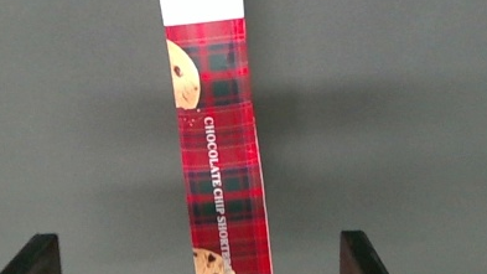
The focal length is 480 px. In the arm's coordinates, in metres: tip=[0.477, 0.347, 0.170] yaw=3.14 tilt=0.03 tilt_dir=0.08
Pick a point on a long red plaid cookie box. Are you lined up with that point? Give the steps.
Long red plaid cookie box: pixel (201, 42)
Spot straight below the gripper: (210, 166)
Error right in the picture: about -0.002 m
Error up in the picture: about 0.060 m
Picture right, in the arm's axes = (cos(yaw), sin(yaw)) = (cos(3.14), sin(3.14)) = (-1.000, 0.002)
Picture up, in the arm's axes = (-sin(yaw), cos(yaw)) = (-0.002, -1.000)
Move = error right * picture right + error up * picture up = -0.002 * (-1.000, 0.002) + 0.060 * (-0.002, -1.000) = (0.002, -0.060) m
New position = tip + move = (0.477, 0.347) + (0.002, -0.060) = (0.479, 0.287) m
Distance to move = sqrt(0.002^2 + (-0.060)^2) = 0.060 m
Lined up (within 0.02 m)? 0.060 >= 0.02, so no
